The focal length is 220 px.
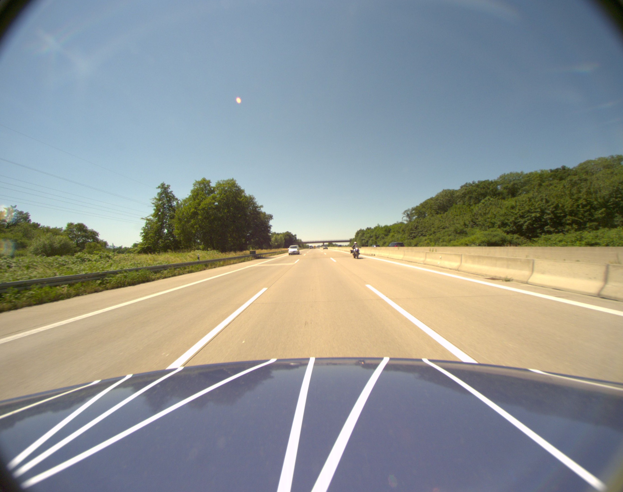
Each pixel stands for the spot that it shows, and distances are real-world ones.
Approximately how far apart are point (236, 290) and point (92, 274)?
6520mm

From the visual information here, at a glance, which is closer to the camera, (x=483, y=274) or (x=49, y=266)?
(x=483, y=274)

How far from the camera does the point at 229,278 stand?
12540 mm

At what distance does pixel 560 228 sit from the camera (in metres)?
37.9

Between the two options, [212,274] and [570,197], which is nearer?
[212,274]

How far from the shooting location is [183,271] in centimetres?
1524

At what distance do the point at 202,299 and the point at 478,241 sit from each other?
48.3m

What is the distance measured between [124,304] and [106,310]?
669 mm

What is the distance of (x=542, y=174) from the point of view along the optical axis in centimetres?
7704

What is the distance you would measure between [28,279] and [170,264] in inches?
273

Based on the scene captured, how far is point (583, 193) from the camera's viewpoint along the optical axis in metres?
38.1

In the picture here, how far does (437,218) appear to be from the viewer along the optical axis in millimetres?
71829

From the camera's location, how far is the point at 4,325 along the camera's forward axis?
5.35m

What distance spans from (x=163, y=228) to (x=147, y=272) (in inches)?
1431

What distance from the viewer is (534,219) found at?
38.3m

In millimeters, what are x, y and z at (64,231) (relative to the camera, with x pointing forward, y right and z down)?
(74999, -84986, -5902)

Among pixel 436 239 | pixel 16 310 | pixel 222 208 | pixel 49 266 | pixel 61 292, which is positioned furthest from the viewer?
pixel 436 239

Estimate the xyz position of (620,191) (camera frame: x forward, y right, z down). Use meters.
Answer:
(34.55, 48.57, -9.04)

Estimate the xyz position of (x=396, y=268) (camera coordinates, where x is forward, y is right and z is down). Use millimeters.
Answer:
(13661, 5263, 1249)

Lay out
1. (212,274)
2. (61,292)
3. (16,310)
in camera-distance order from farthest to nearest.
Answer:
(212,274) → (61,292) → (16,310)

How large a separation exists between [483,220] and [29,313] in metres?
62.0

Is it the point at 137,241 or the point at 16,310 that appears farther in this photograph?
the point at 137,241

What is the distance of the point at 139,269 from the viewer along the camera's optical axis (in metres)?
12.0
